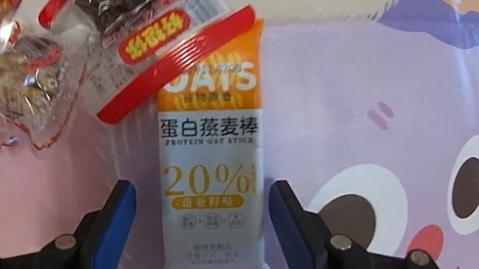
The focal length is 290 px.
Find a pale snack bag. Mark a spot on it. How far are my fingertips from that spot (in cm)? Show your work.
Where the fingertips would meet: at (204, 190), depth ≈ 12.9 cm
Pale snack bag: at (209, 108), depth ≈ 11.3 cm
Forward = object depth - fingertip depth = 11.3 - 12.9 = -1.6 cm
Right of the fingertips ≈ 0.2 cm
Down from the fingertips ≈ -3.8 cm
Straight-line distance = sqrt(forward^2 + right^2 + down^2) = sqrt((-1.6)^2 + 0.2^2 + (-3.8)^2) = 4.1 cm
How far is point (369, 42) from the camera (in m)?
0.13
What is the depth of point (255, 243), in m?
0.11
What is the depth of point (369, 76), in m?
0.13
